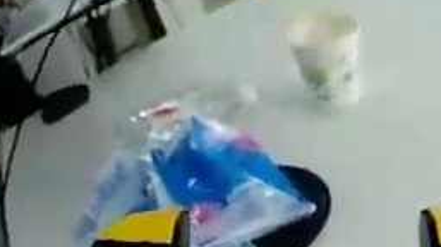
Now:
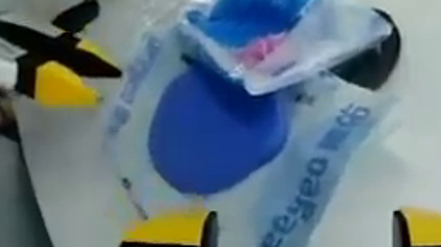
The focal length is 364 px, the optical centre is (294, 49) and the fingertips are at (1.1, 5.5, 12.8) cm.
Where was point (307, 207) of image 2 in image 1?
out of view
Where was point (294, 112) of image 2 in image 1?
out of view
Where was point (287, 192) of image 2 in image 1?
out of view
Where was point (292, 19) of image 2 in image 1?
[224, 199]
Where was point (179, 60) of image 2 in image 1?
[139, 193]
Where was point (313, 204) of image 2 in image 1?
out of view
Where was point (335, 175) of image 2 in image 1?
out of view
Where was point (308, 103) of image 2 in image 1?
out of view
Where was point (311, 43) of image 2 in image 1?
[236, 222]
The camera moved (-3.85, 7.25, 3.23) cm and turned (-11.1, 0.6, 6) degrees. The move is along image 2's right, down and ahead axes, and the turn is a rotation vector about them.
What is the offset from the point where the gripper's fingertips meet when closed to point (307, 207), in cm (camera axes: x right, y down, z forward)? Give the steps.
Same point in image 1: out of view, so can't triangulate
Estimated depth ≈ 13.4 cm
Right of the camera ≈ 0.5 cm
Down from the camera ≈ 6.3 cm
From the fingertips = (right, down, depth) - fingertips = (0.5, 6.3, 13.4) - (1.1, 5.5, 12.8) = (-0.6, 0.8, 0.6) cm
If I closed now, would that point be between the fingertips? maybe
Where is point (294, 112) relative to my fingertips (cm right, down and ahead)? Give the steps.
Same point in image 1: out of view, so can't triangulate
Estimated depth ≈ 18.7 cm
Right of the camera = (x - centre x) · depth / focal length = (294 - 294) · 18.7 / 364 = 0.0 cm
Down from the camera = (y - centre y) · depth / focal length = (112 - 49) · 18.7 / 364 = 3.2 cm
From the fingertips = (right, down, depth) - fingertips = (0.0, 3.2, 18.7) - (1.1, 5.5, 12.8) = (-1.1, -2.3, 5.9) cm
If I closed now, would that point be between the fingertips? no
